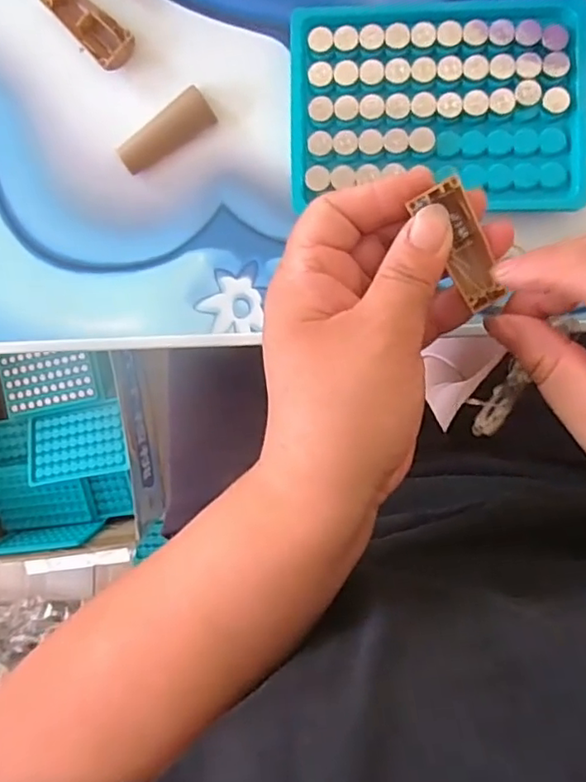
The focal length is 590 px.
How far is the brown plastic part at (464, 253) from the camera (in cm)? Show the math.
Edge pixels: (430, 188), (499, 301)
Actual size ≈ 5.0 cm
Size in pixels = sqrt((499 - 430)^2 + (301 - 188)^2) = 132 px
Distance from the camera = focal length * actual size / size in pixels = 590 * 5.0 / 132 = 22.3 cm
